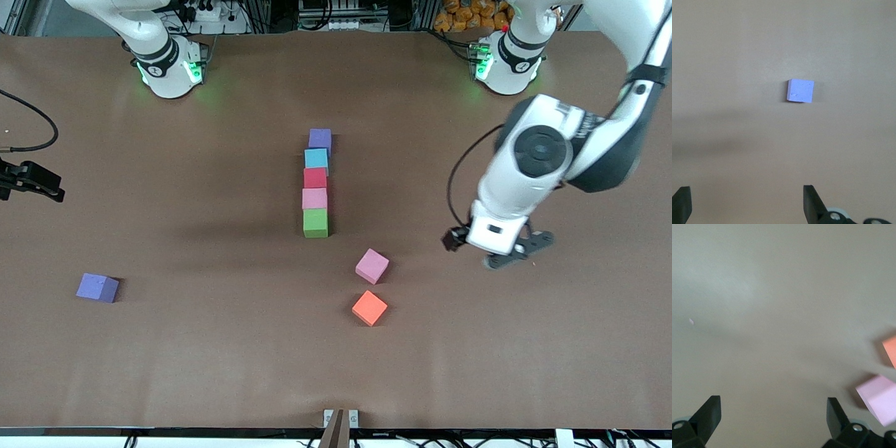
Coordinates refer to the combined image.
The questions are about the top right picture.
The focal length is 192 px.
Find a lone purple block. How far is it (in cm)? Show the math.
Pixel: (801, 90)
Edges: (799, 102), (801, 79)
Apparent span = √((801 − 799)² + (102 − 79)²) = 23 px
Physical span ≈ 6.1 cm
Depth = focal length × physical span / apparent span = 192 × 6.1 / 23 = 50.9 cm
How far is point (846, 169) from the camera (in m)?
0.607
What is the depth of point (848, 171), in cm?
60.8
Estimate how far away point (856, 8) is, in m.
0.536
